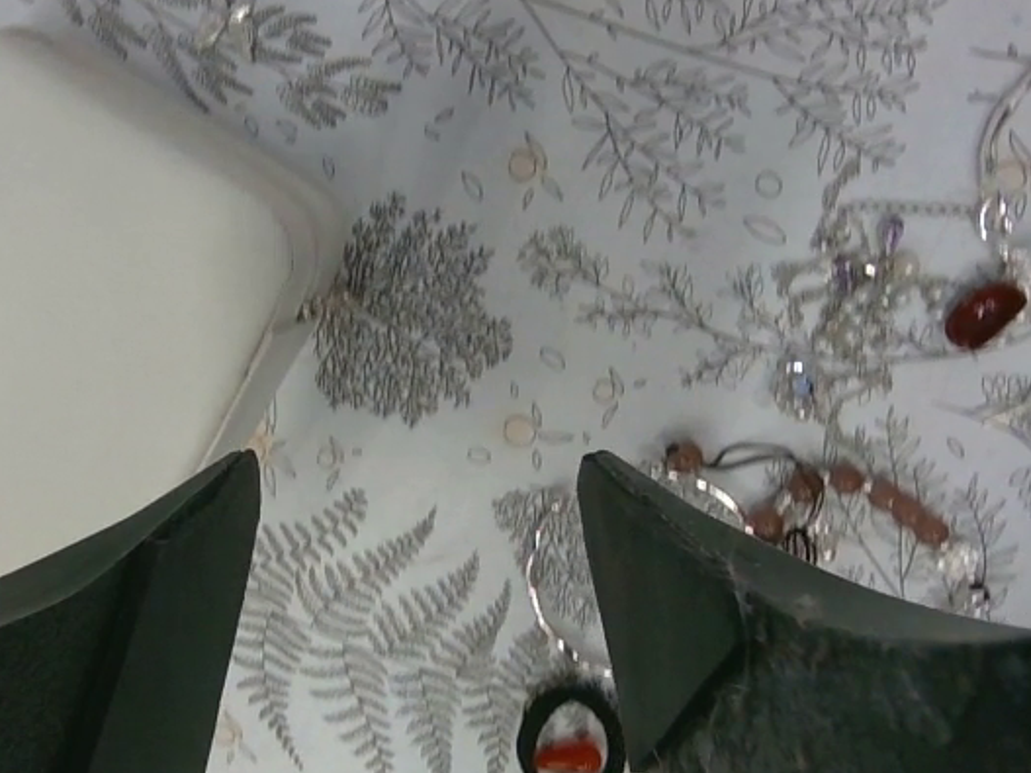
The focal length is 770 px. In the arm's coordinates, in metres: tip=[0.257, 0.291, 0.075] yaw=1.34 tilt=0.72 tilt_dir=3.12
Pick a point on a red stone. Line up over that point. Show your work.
Red stone: pixel (988, 308)
Where the gripper would land: (467, 396)
Gap right in the picture ≈ 0.128 m
Gap up in the picture ≈ 0.026 m
Picture right, in the arm's axes = (cos(yaw), sin(yaw)) = (cos(1.34), sin(1.34)) = (0.229, 0.973)
Picture up, in the arm's axes = (-sin(yaw), cos(yaw)) = (-0.973, 0.229)
Move = gap right · picture right + gap up · picture up = 0.128 · (0.229, 0.973) + 0.026 · (-0.973, 0.229) = (0.004, 0.130) m
Goal = tip + move = (0.257, 0.291) + (0.004, 0.130) = (0.261, 0.421) m
Length of the move = √(0.004² + 0.130²) = 0.130 m
Lined up to begin with (within 0.02 m)? 0.130 ≥ 0.02, so no
